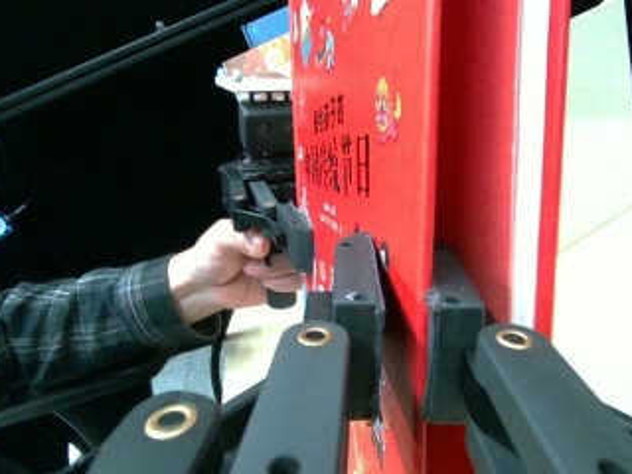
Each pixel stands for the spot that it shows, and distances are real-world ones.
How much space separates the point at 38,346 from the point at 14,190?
985mm

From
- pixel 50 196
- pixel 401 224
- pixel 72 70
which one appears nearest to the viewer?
pixel 401 224

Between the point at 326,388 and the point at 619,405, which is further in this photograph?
the point at 619,405

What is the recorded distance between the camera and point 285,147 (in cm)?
30.6

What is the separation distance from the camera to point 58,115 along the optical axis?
44.80 inches

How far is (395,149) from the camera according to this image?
0.085 metres

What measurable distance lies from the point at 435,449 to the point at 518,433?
3.4 cm

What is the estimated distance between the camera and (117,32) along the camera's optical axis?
1111 mm

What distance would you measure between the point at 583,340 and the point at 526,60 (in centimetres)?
25.5

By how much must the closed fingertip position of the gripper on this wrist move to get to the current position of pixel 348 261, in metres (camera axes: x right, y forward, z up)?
(-0.010, -0.021, 0.001)

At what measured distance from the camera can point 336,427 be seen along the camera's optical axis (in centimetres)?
5.0

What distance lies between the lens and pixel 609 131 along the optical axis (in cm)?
32.0

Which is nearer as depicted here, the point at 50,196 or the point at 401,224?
the point at 401,224

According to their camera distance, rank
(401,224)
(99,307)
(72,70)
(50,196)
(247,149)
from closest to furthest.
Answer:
(401,224), (247,149), (99,307), (72,70), (50,196)

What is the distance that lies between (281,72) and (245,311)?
0.967 feet

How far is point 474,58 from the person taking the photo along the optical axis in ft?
0.252

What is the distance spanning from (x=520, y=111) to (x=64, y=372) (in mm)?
451

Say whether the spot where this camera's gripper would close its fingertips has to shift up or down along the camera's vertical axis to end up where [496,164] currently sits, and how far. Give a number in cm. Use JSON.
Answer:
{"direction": "up", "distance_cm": 1.9}

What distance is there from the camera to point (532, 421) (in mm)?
51

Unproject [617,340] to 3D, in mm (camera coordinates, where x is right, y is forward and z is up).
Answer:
(185, 250, -64)

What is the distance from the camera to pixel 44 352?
39.2cm

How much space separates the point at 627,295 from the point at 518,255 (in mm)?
272

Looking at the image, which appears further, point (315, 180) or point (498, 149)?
point (315, 180)

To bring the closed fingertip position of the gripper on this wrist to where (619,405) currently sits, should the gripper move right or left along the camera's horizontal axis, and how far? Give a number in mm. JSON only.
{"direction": "right", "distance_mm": 145}

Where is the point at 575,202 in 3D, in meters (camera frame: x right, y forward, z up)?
(0.209, 0.330, 0.028)

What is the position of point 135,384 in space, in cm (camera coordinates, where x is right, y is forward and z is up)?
(-19.0, 46.6, -15.6)

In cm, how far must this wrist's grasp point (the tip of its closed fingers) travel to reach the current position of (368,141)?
3.1
